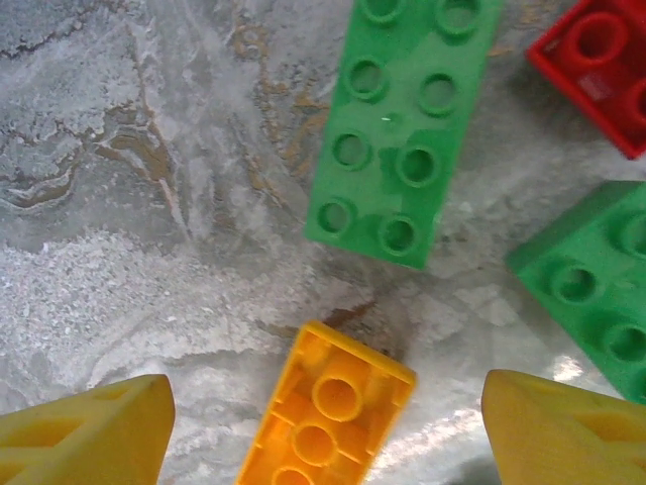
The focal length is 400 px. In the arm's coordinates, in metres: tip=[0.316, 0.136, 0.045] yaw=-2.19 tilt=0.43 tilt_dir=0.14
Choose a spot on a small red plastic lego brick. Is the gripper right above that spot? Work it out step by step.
Small red plastic lego brick: pixel (590, 55)
Spot straight below the gripper: (340, 373)
Offset right in the image: about 0.053 m
Offset up in the image: about 0.074 m
Image right, in the arm's axes = (cos(yaw), sin(yaw)) = (cos(-2.19), sin(-2.19)) = (-0.580, -0.814)
Image up, in the arm's axes = (-sin(yaw), cos(yaw)) = (0.814, -0.580)
Move = offset right * image right + offset up * image up = 0.053 * (-0.580, -0.814) + 0.074 * (0.814, -0.580) = (0.029, -0.086) m
Target = tip + move = (0.316, 0.136) + (0.029, -0.086) = (0.345, 0.050) m
Length of the move = sqrt(0.029^2 + (-0.086)^2) = 0.091 m
Lined up (within 0.02 m)? 0.091 >= 0.02, so no
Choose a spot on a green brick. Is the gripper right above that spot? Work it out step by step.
Green brick: pixel (414, 60)
Spot straight below the gripper: (340, 373)
Offset right in the image: about 0.018 m
Offset up in the image: about 0.076 m
Image right, in the arm's axes = (cos(yaw), sin(yaw)) = (cos(-2.19), sin(-2.19)) = (-0.580, -0.814)
Image up, in the arm's axes = (-sin(yaw), cos(yaw)) = (0.814, -0.580)
Move = offset right * image right + offset up * image up = 0.018 * (-0.580, -0.814) + 0.076 * (0.814, -0.580) = (0.051, -0.059) m
Target = tip + move = (0.316, 0.136) + (0.051, -0.059) = (0.367, 0.077) m
Length of the move = sqrt(0.051^2 + (-0.059)^2) = 0.078 m
Lined up (within 0.02 m)? 0.078 >= 0.02, so no
